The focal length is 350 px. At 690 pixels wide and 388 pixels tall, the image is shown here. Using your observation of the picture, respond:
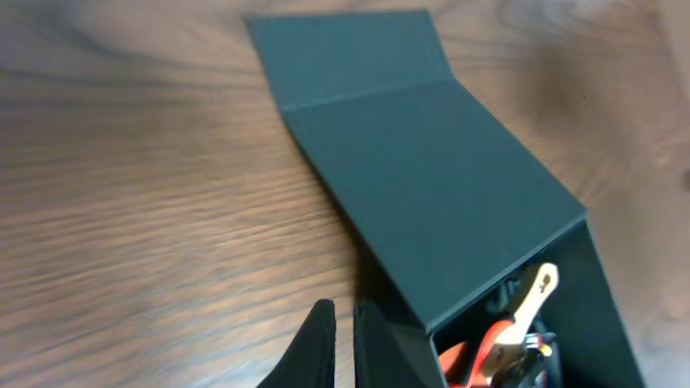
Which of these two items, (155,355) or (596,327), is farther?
(596,327)

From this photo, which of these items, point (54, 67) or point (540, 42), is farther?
point (540, 42)

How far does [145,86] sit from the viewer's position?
230 millimetres

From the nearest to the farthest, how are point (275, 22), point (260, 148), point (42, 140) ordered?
point (42, 140)
point (260, 148)
point (275, 22)

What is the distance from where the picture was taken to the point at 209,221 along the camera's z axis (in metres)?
0.233

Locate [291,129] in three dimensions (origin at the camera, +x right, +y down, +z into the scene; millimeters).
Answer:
(-43, -50, 271)

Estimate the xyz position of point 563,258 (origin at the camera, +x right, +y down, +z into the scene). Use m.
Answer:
(0.198, 0.058, 0.319)

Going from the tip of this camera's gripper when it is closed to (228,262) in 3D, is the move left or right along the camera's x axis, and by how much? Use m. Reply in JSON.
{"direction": "left", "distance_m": 0.079}

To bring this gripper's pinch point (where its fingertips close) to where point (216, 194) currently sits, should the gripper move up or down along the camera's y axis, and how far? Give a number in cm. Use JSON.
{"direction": "up", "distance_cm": 3.4}

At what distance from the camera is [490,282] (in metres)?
0.224

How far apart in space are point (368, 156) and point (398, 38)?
0.505 ft

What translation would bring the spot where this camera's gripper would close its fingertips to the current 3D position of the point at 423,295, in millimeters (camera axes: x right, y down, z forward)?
(45, 26, 111)

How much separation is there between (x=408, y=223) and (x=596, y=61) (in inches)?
20.05

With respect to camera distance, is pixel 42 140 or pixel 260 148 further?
pixel 260 148

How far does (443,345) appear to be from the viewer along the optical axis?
27.3cm

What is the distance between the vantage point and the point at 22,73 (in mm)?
201

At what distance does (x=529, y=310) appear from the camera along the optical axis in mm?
299

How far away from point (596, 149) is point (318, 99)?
42.0 centimetres

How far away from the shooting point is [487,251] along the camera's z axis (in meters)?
0.238

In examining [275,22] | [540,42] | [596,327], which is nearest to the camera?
[275,22]

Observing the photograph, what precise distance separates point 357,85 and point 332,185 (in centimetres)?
11.6

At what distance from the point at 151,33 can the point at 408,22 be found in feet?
0.786

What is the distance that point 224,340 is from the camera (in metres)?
0.223

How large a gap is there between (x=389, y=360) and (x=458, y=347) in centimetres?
23.3

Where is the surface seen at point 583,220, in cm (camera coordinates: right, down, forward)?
(19.8, 2.1, 29.1)

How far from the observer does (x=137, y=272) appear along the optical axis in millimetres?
209

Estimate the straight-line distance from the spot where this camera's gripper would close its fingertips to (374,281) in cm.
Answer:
19.1
